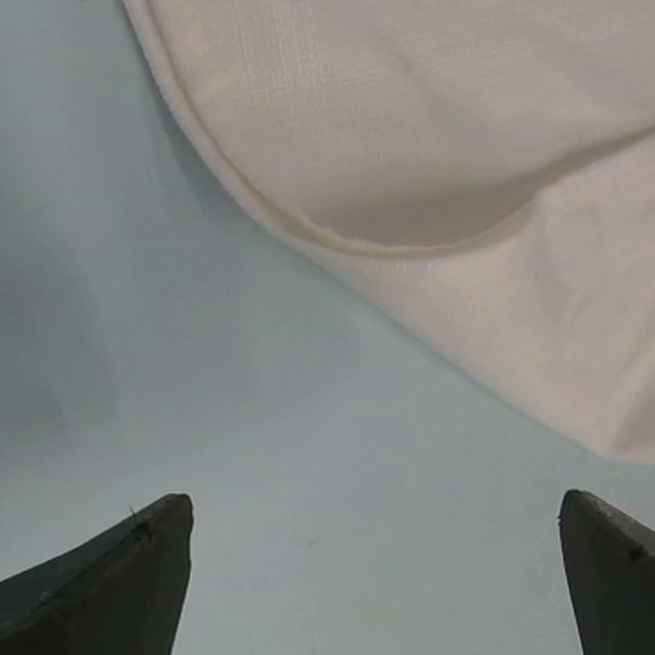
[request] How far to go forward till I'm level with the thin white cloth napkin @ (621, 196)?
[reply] about 13.2 centimeters
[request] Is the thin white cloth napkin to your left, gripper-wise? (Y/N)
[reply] N
